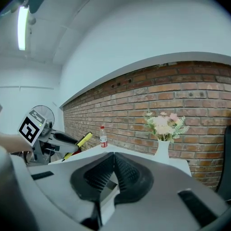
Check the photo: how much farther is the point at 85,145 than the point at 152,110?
24.2in
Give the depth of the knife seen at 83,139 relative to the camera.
8.3in
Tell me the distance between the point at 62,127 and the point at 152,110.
102.3in
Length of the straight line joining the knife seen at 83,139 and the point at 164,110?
19.4in
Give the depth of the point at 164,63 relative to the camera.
13.2in
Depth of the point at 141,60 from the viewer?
13.5in
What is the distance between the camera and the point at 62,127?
77.9in
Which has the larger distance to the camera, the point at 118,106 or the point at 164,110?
The point at 118,106
